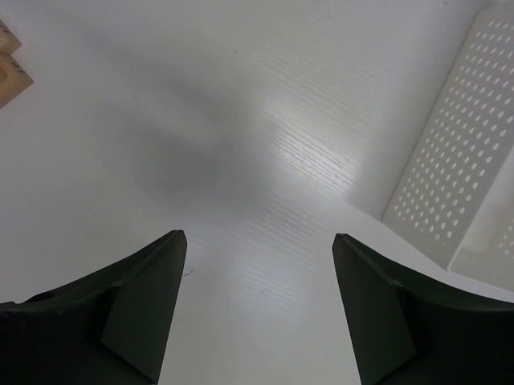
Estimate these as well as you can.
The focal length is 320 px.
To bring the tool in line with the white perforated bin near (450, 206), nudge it right.
